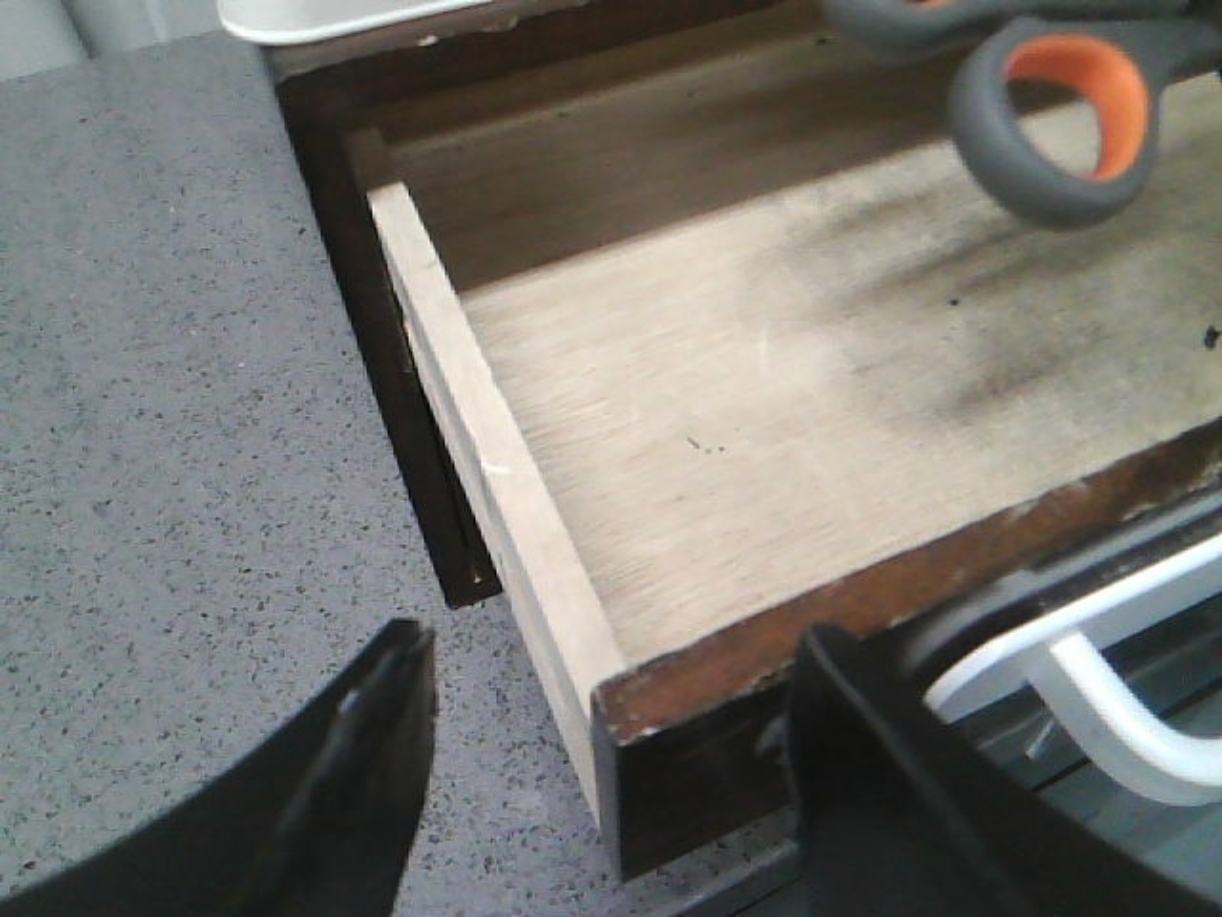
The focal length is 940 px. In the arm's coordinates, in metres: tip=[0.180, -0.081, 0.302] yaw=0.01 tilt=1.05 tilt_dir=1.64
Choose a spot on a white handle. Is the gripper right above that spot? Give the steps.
White handle: at (1169, 765)
Going straight down, the gripper lands at: (612, 716)
Gap right in the picture ≈ 0.085 m
Gap up in the picture ≈ 0.006 m (as if seen from straight overhead; perspective puts the point's pixel below the landing spot)
Picture right, in the arm's axes = (cos(yaw), sin(yaw)) = (cos(0.01), sin(0.01)) = (1.000, 0.010)
Picture up, in the arm's axes = (-sin(yaw), cos(yaw)) = (-0.010, 1.000)
Move = gap right × picture right + gap up × picture up = 0.085 × (1.000, 0.010) + 0.006 × (-0.010, 1.000) = (0.085, 0.007) m
Goal = tip + move = (0.180, -0.081) + (0.085, 0.007) = (0.265, -0.074) m
Distance to move = √(0.085² + 0.007²) = 0.085 m
Lined up (within 0.02 m)? 0.085 ≥ 0.02, so no
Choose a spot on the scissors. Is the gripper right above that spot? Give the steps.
Scissors: at (1114, 52)
Going straight down, the gripper lands at: (612, 716)
Gap right in the picture ≈ 0.089 m
Gap up in the picture ≈ 0.111 m
Picture right, in the arm's axes = (cos(yaw), sin(yaw)) = (cos(0.01), sin(0.01)) = (1.000, 0.010)
Picture up, in the arm's axes = (-sin(yaw), cos(yaw)) = (-0.010, 1.000)
Move = gap right × picture right + gap up × picture up = 0.089 × (1.000, 0.010) + 0.111 × (-0.010, 1.000) = (0.088, 0.112) m
Goal = tip + move = (0.180, -0.081) + (0.088, 0.112) = (0.268, 0.031) m
Distance to move = √(0.088² + 0.112²) = 0.142 m
Lined up (within 0.02 m)? 0.142 ≥ 0.02, so no
